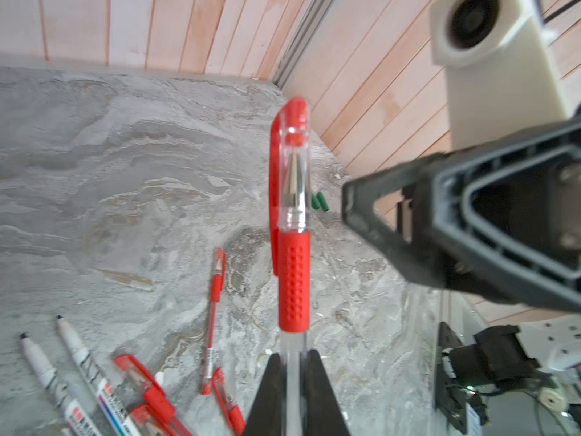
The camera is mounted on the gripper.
How far is pixel (192, 418) from where the picture was taken? Tell me briefly.
Pixel (192, 418) sits 21.4 cm from the camera.

How much distance separates the camera from pixel (225, 332)? Tell me briefly.
Pixel (225, 332) has a depth from the camera of 26.8 cm.

depth of pixel (390, 353)
Tell me briefly.
The scene depth at pixel (390, 353) is 40.2 cm.

Of pixel (372, 313) and pixel (71, 198), which one is farther from the camera? Answer in a sentence.
Looking at pixel (71, 198) and pixel (372, 313), the one further back is pixel (372, 313).

